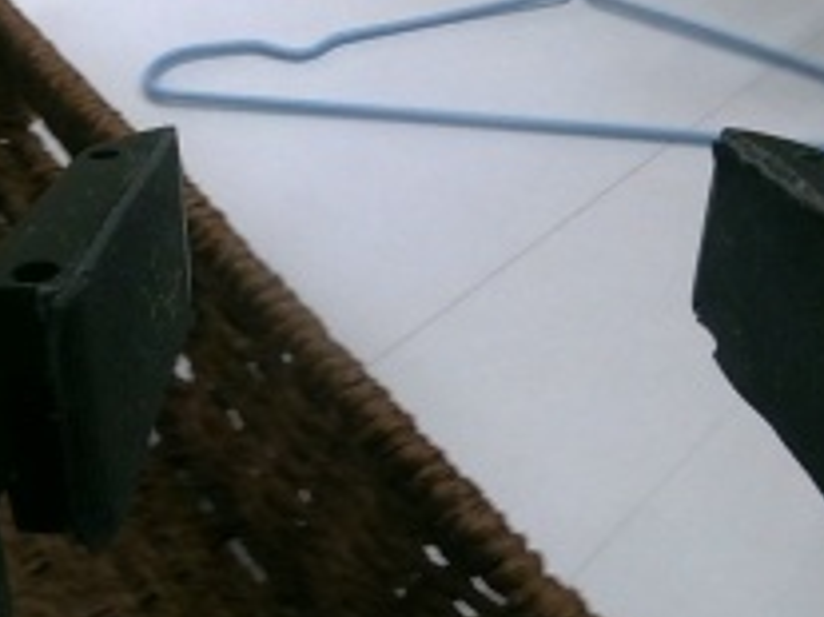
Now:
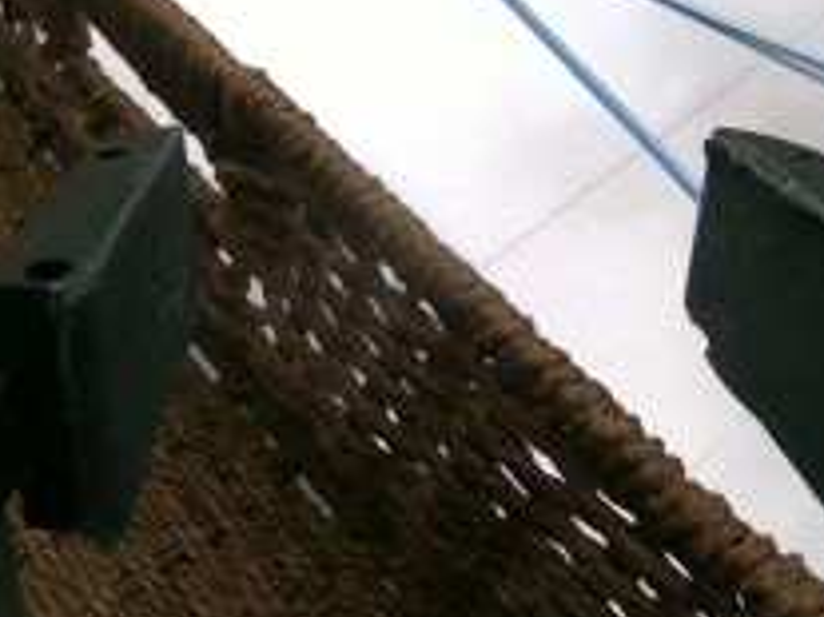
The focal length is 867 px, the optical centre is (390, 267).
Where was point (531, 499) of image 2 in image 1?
[419, 583]
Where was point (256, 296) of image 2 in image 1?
[184, 372]
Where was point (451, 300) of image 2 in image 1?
[338, 397]
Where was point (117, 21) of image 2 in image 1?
[49, 109]
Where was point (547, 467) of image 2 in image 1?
[431, 554]
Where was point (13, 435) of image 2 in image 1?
on the gripper
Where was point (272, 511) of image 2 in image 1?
[204, 576]
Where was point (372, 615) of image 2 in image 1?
out of view
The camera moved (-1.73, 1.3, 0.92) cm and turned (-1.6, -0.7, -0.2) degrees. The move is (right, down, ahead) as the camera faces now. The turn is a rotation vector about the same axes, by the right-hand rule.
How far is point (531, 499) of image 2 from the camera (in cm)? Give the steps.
In image 1: (419, 583)
Lens distortion: small
Without the rotation = (419, 583) rotated by (1.6, 0.7, 0.2) degrees = (428, 556)
Parallax in x = 428 - 531 = -103 px
Pixels from centre = 428 - 390 = 38 px
Depth = (focal length * move right - pixels from centre * move ahead) / parallax = (867 * (-1.73) - 38 * 0.92) / (-103) = (-1499.91 - 34.96) / (-103) = -1534.87 / (-103) = 14.9 cm
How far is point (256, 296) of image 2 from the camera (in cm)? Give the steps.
In image 1: (184, 372)
Lens distortion: small
Without the rotation = (184, 372) rotated by (1.6, 0.7, 0.2) degrees = (195, 347)
Parallax in x = 195 - 256 = -61 px
Pixels from centre = 195 - 390 = -195 px
Depth = (focal length * move right - pixels from centre * move ahead) / parallax = (867 * (-1.73) - (-195) * 0.92) / (-61) = (-1499.91 - (-179.4)) / (-61) = -1320.51 / (-61) = 21.6 cm
